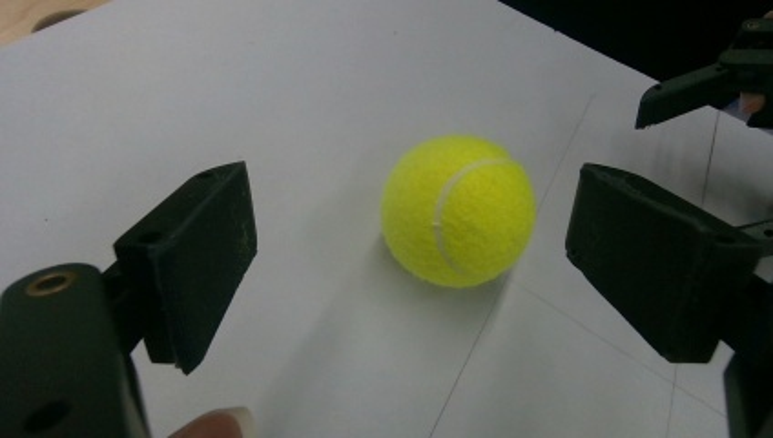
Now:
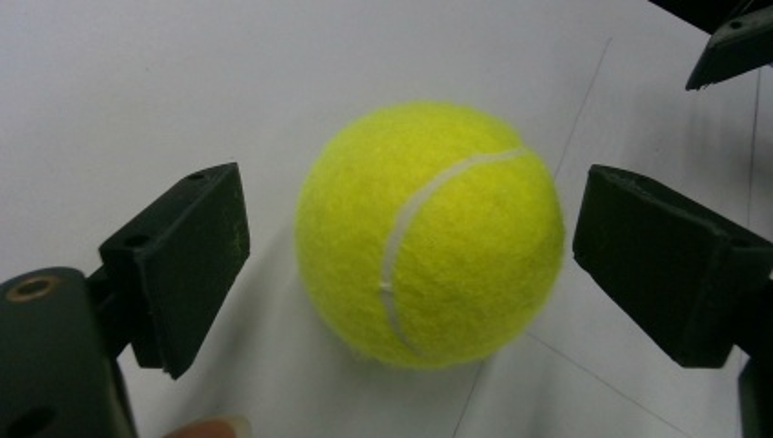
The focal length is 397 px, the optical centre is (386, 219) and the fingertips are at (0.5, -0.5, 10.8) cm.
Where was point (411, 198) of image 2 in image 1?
[449, 179]
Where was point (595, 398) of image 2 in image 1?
[573, 333]
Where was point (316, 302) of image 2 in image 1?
[395, 241]
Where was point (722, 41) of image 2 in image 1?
[649, 97]
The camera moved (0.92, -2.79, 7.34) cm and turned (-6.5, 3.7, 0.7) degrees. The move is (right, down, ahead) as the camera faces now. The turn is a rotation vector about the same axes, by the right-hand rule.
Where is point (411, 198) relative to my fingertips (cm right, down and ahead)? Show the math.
In image 1: (449, 179)
Lens distortion: small
Corrected for the turn = (449, 179) rotated by (6.5, -3.7, -0.7) degrees = (423, 133)
Shift in y = 133 - 198 = -65 px
Pixels from centre = 133 - 219 = -86 px
Depth = (focal length × move down - pixels from centre × move ahead) / shift = (397 × (-2.79) - (-86) × 7.34) / (-65) = (-1107.63 - (-631.24)) / (-65) = -476.39 / (-65) = 7.3 cm
Right of the camera = (x - centre x) × depth / focal length = (411 - 386) × 7.3 / 397 = 0.5 cm
Down from the camera = (y - centre y) × depth / focal length = (198 - 219) × 7.3 / 397 = -0.4 cm
Offset = (right, down, depth) - fingertips = (0.5, -0.4, 7.3) - (0.5, -0.5, 10.8) = (0.0, 0.1, -3.5) cm
Between the fingers? maybe
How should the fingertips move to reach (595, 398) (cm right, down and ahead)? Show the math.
In image 1: (573, 333)
Lens distortion: small
Corrected for the turn = (573, 333) rotated by (6.5, -3.7, -0.7) degrees = (539, 281)
Shift in y = 281 - 398 = -117 px
Pixels from centre = 281 - 219 = 62 px
Depth = (focal length × move down - pixels from centre × move ahead) / shift = (397 × (-2.79) - 62 × 7.34) / (-117) = (-1107.63 - 455.08) / (-117) = -1562.71 / (-117) = 13.4 cm
Right of the camera = (x - centre x) × depth / focal length = (595 - 386) × 13.4 / 397 = 7.1 cm
Down from the camera = (y - centre y) × depth / focal length = (398 - 219) × 13.4 / 397 = 6.0 cm
Offset = (right, down, depth) - fingertips = (7.1, 6.0, 13.4) - (0.5, -0.5, 10.8) = (6.6, 6.5, 2.6) cm
Between the fingers? no
